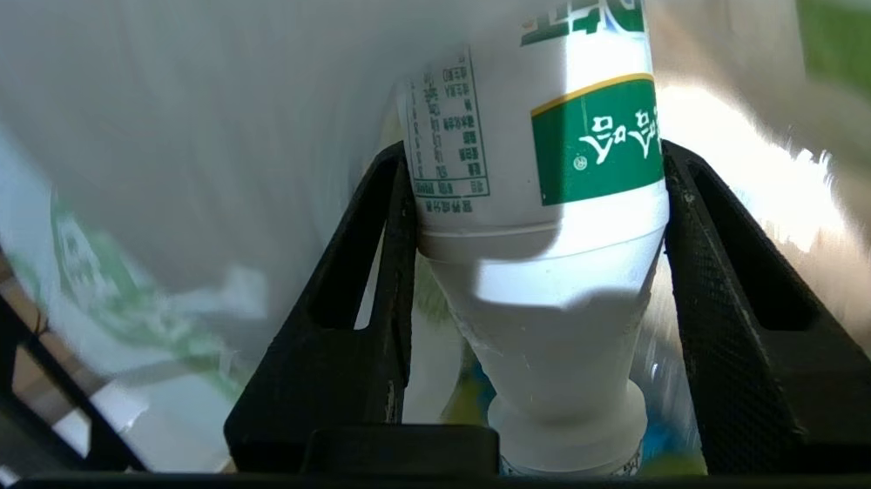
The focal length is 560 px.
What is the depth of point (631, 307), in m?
0.112
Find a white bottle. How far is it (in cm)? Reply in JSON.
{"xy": [527, 111], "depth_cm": 9.8}
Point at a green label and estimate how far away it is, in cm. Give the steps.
Location: (597, 139)
Endpoints: (589, 87), (605, 194)
Size in the image = √((605 - 589)² + (194 - 87)²) = 108 px
Actual size ≈ 1.9 cm
Depth = focal length × actual size / size in the image = 560 × 1.9 / 108 = 9.9 cm
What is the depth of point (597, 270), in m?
0.103
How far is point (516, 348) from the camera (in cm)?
11.4
